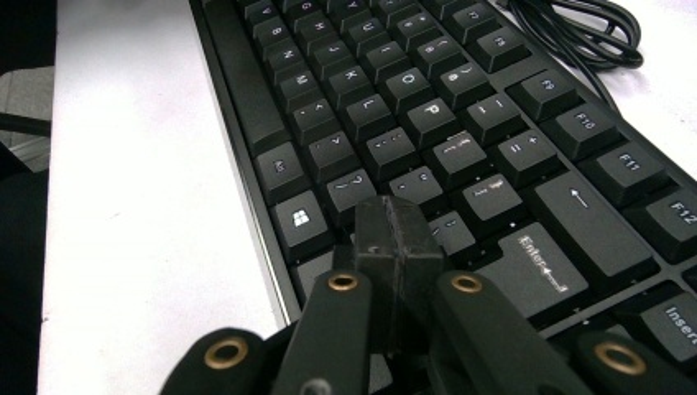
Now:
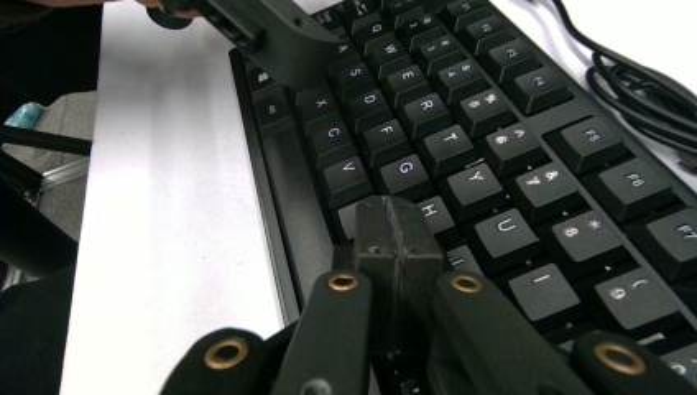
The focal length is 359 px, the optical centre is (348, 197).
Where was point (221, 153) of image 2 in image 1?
[171, 29]
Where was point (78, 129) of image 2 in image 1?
[25, 110]
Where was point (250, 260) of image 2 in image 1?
[196, 90]
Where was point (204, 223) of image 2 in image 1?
[159, 73]
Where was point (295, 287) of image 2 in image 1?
[227, 86]
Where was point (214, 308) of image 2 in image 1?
[169, 121]
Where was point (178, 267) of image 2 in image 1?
[139, 101]
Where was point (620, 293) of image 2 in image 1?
[430, 49]
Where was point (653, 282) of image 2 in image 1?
[450, 41]
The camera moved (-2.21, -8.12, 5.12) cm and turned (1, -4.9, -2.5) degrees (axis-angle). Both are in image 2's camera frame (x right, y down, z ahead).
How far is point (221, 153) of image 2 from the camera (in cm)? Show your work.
Same point in image 1: (171, 29)
Lens distortion: small
With the camera's turn undone = (171, 29) rotated by (-1, 4.9, 2.5) degrees = (216, 36)
Disparity in y = 36 - 153 = -117 px
Pixels from centre = 36 - 197 = -161 px
Depth = (focal length × move down - pixels from centre × move ahead) / disparity = (359 × (-8.12) - (-161) × 5.12) / (-117) = (-2915.08 - (-824.32)) / (-117) = -2090.76 / (-117) = 17.9 cm
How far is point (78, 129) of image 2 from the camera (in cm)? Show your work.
Same point in image 1: (25, 110)
Lens distortion: small
With the camera's turn undone = (25, 110) rotated by (-1, 4.9, 2.5) degrees = (81, 110)
Disparity in y = 110 - 129 = -19 px
Pixels from centre = 110 - 197 = -87 px
Depth = (focal length × move down - pixels from centre × move ahead) / disparity = (359 × (-8.12) - (-87) × 5.12) / (-19) = (-2915.08 - (-445.44)) / (-19) = -2469.64 / (-19) = 130.0 cm
